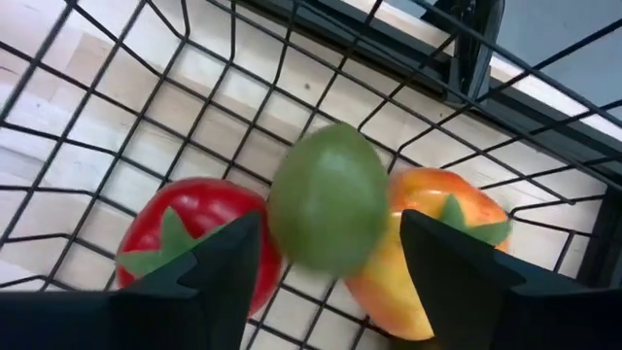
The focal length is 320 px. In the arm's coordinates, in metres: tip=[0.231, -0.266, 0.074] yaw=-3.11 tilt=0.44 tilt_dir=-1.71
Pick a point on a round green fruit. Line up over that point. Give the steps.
Round green fruit: at (327, 202)
Going straight down, the gripper lands at: (338, 225)
Offset right in the image ~ -0.005 m
Offset up in the image ~ 0.008 m
Image right, in the arm's axes = (cos(yaw), sin(yaw)) = (cos(-3.11), sin(-3.11)) = (-1.000, -0.032)
Image up, in the arm's axes = (-sin(yaw), cos(yaw)) = (0.032, -1.000)
Move = offset right * image right + offset up * image up = -0.005 * (-1.000, -0.032) + 0.008 * (0.032, -1.000) = (0.005, -0.008) m
Target = tip + move = (0.231, -0.266) + (0.005, -0.008) = (0.236, -0.274) m
Distance to move = sqrt(0.005**2 + (-0.008)**2) = 0.009 m
Lined up to begin with (within 0.02 m)? 0.009 < 0.02, so yes
